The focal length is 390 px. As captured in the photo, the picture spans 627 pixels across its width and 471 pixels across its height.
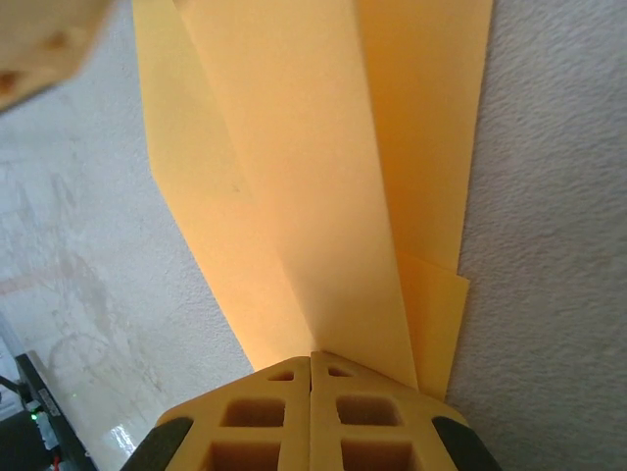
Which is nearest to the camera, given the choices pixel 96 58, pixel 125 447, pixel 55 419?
pixel 96 58

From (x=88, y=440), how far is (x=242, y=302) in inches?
12.32

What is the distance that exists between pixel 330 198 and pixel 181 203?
0.059 m

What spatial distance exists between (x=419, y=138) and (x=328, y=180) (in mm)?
19

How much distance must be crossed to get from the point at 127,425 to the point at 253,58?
0.232 metres

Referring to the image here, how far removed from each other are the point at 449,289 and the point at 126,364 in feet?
0.611

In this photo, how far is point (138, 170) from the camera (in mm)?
131

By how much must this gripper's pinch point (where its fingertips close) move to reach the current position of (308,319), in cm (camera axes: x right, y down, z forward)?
(-0.1, -1.4, -0.6)

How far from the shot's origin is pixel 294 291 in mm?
88

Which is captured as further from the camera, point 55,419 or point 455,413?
point 55,419

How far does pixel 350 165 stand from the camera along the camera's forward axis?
6.8 cm

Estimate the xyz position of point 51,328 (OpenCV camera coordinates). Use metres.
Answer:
(-0.206, 0.075, 0.304)

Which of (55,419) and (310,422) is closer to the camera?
(310,422)

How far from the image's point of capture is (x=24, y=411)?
383 mm

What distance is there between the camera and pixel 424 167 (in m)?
0.061

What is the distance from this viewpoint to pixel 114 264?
17.1 centimetres

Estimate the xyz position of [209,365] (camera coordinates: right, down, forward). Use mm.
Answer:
(-36, 46, 134)

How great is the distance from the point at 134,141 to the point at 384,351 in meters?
0.105

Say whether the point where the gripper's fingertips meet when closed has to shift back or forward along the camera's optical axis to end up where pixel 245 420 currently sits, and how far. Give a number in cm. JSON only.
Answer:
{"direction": "back", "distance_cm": 2.1}

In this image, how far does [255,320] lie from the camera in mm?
103

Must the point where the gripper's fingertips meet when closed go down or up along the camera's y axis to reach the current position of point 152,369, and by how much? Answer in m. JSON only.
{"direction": "down", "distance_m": 0.027}

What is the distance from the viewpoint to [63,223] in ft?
0.683

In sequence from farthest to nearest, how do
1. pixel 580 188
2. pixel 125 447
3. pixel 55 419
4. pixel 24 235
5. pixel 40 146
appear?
pixel 55 419
pixel 24 235
pixel 125 447
pixel 40 146
pixel 580 188

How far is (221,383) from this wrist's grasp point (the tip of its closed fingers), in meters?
0.051

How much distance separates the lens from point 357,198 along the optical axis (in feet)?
0.228

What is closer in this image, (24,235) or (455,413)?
(455,413)

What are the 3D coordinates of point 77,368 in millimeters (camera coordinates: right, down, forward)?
(-169, 98, 278)
